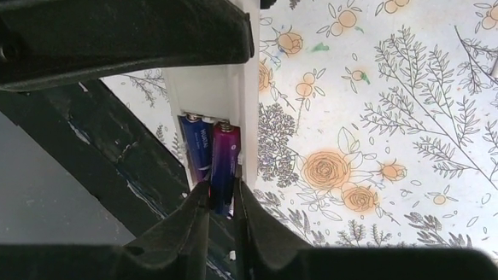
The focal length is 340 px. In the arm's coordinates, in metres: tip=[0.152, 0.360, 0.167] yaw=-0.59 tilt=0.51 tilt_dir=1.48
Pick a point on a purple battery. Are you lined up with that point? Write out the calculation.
Purple battery: pixel (225, 133)
Going straight down, the gripper lands at: (221, 188)
Error right in the picture ≈ 0.005 m
Error up in the picture ≈ 0.032 m
Picture right, in the arm's axes = (cos(yaw), sin(yaw)) = (cos(-0.59), sin(-0.59)) = (0.831, -0.556)
Picture up, in the arm's axes = (-sin(yaw), cos(yaw)) = (0.556, 0.831)
Move = error right × picture right + error up × picture up = 0.005 × (0.831, -0.556) + 0.032 × (0.556, 0.831) = (0.022, 0.024) m
Target = tip + move = (0.152, 0.360) + (0.022, 0.024) = (0.174, 0.384) m
Distance to move = √(0.022² + 0.024²) = 0.033 m
Lined up (within 0.02 m)? 0.033 ≥ 0.02, so no
